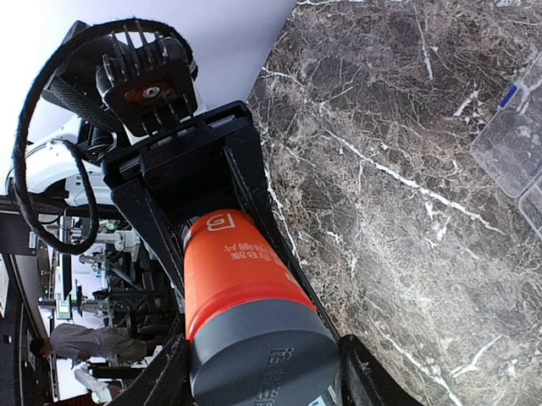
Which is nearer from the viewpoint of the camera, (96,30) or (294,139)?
(96,30)

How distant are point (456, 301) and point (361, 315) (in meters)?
0.127

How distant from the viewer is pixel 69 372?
2.341m

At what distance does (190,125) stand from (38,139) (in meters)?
0.591

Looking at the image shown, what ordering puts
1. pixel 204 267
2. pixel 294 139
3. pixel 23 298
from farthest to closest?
pixel 23 298 > pixel 294 139 > pixel 204 267

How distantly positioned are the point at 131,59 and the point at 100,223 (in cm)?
134.8

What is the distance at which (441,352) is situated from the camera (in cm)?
23.8

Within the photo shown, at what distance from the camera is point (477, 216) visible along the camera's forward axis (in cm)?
22.9

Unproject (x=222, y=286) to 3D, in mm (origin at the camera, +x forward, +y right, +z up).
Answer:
(96, -14, -28)

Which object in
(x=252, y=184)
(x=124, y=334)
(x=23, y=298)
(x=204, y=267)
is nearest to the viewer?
(x=204, y=267)

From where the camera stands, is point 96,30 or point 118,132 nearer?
point 96,30

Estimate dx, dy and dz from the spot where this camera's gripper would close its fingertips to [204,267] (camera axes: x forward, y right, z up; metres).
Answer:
(0.019, -0.024, 0.026)

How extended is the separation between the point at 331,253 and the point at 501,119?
10.66 inches

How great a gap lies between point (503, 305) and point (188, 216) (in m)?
0.287

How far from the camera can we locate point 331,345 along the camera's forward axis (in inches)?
3.20

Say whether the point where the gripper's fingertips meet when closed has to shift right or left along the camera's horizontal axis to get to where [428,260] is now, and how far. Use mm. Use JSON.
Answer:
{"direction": "right", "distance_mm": 175}

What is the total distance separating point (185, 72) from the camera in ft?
0.335

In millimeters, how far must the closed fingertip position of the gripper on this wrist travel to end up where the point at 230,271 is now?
31

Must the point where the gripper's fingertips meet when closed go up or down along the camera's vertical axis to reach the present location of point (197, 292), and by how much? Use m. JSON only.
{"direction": "up", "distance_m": 0.019}

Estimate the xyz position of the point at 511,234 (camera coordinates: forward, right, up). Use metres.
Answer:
(0.198, 0.228, -0.028)

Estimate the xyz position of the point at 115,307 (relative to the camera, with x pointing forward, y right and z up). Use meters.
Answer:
(2.858, -1.671, -1.176)

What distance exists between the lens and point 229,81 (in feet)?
2.000

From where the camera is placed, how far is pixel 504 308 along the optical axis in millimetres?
193

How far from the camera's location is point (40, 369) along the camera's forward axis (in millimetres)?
2314

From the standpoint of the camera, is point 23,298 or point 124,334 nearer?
point 124,334

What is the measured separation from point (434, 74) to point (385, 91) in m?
0.071

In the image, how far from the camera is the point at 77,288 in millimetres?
2931
